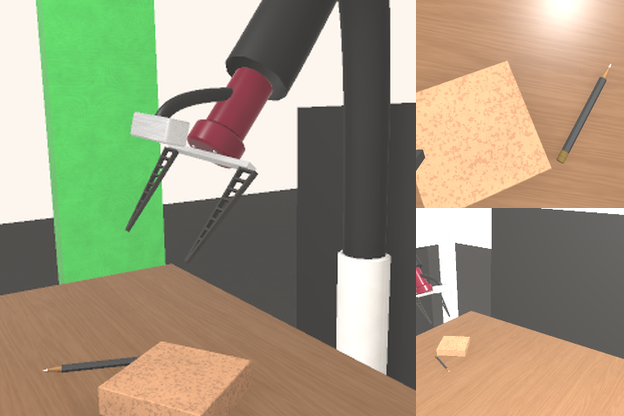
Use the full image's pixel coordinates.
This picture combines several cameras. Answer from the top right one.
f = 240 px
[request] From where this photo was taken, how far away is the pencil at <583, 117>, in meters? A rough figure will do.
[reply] Approximately 0.24 m.
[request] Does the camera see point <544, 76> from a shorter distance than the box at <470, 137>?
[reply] no
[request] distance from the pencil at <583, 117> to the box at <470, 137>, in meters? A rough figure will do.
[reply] Approximately 0.11 m.
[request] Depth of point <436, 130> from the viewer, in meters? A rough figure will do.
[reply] About 0.21 m from the camera.
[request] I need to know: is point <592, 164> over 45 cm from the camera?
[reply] no
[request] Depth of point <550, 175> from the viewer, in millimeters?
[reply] I'd say 234 mm.
